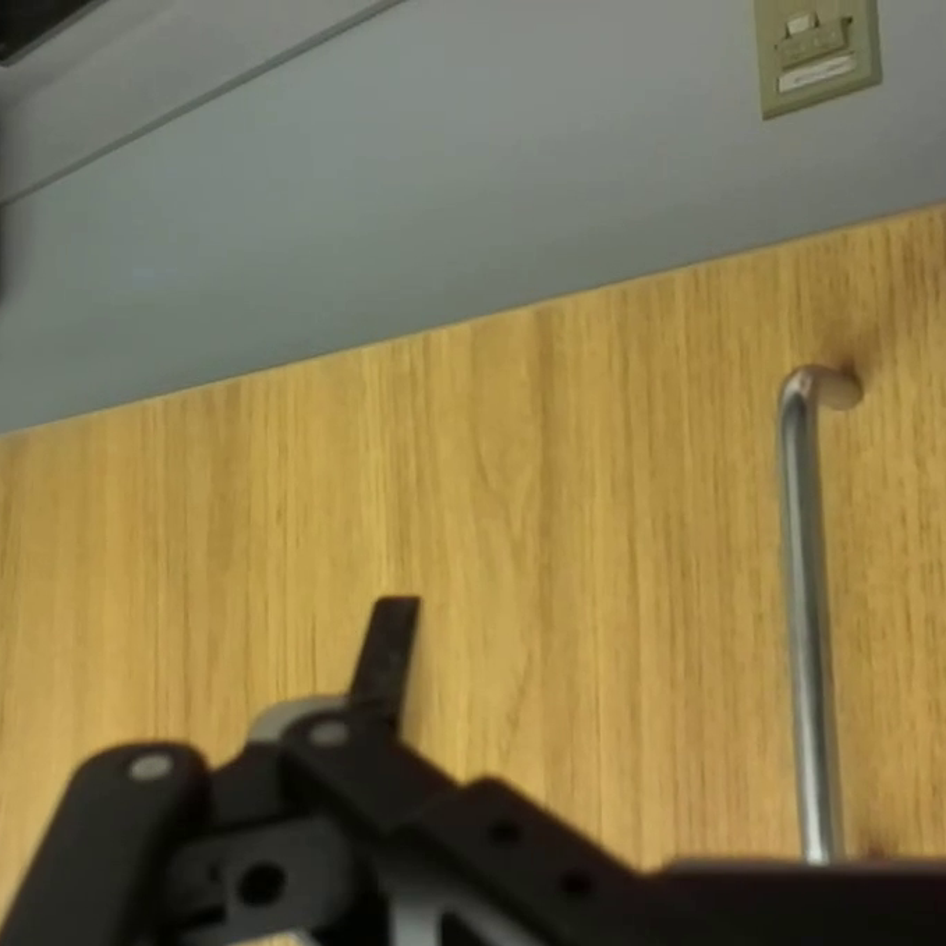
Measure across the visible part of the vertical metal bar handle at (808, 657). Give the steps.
Real size ≈ 9.4 cm
Edge pixels: (801, 833), (821, 365)
Apparent size = √((821 − 801)² + (833 − 365)²) = 468 px
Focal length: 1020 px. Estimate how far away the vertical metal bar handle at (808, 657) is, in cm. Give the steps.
Depth = focal length × real size ÷ apparent size = 1020 × 9.4 ÷ 468 = 20.5 cm
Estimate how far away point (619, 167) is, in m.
0.70
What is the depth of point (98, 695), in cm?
40.3
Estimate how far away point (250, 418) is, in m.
0.35
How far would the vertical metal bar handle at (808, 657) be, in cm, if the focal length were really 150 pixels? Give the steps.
Depth = focal length × real size ÷ apparent size = 150 × 9.4 ÷ 468 = 3.0 cm
